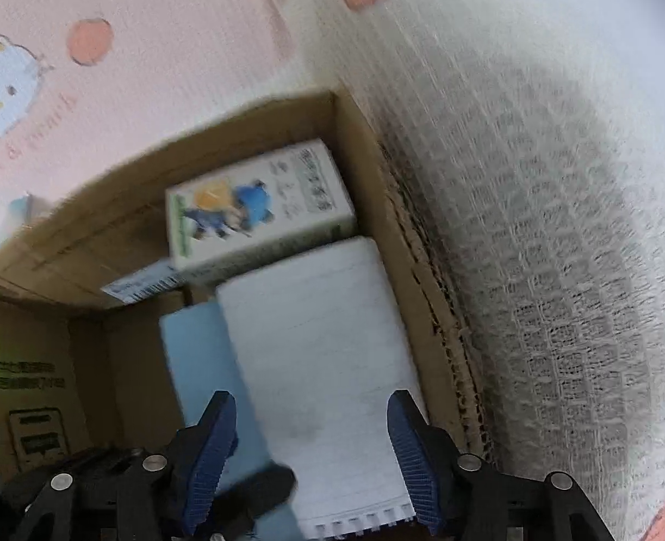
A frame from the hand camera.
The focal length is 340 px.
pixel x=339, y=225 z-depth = 0.160 m
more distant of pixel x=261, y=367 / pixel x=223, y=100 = pixel x=223, y=100
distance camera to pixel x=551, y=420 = 0.085 m
